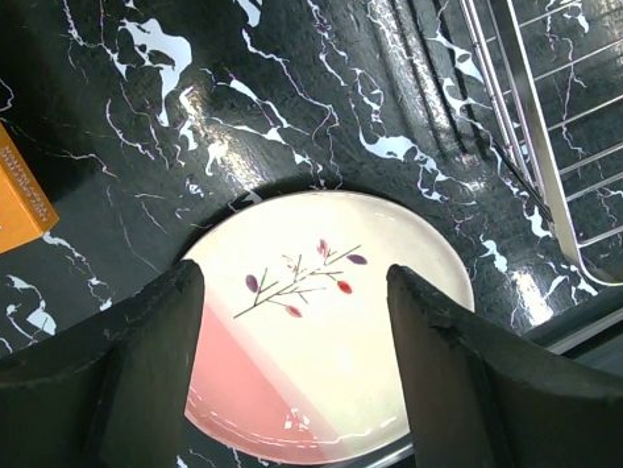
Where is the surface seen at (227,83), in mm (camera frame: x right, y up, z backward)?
(-46, 83, -278)

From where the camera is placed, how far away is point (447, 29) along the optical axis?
27.9 cm

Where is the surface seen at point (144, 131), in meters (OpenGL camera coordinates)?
(-0.094, 0.058, -0.284)

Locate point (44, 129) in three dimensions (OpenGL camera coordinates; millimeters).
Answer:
(-148, 58, -277)

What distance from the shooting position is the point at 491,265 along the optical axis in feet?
1.137

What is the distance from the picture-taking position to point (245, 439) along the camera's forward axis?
1.209 feet

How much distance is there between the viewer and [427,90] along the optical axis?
0.292m

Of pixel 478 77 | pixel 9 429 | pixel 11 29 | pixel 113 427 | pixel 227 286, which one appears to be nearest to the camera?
pixel 9 429

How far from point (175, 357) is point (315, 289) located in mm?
215

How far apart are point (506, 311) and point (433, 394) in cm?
28.6

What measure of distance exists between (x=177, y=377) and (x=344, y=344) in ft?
0.788

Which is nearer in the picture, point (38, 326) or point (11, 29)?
point (11, 29)

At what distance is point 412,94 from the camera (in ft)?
0.959

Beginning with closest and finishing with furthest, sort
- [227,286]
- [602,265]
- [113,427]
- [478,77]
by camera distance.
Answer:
[113,427] < [478,77] < [227,286] < [602,265]

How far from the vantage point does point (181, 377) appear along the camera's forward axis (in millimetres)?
123

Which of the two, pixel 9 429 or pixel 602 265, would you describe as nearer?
pixel 9 429

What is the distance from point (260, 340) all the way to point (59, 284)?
0.429 feet

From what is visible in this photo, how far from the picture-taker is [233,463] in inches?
15.53

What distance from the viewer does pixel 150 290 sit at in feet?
0.380

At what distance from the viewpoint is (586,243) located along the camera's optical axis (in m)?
0.340

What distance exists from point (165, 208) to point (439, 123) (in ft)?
0.558

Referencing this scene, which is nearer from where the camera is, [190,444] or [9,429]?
[9,429]

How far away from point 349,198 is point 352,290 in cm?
6.5
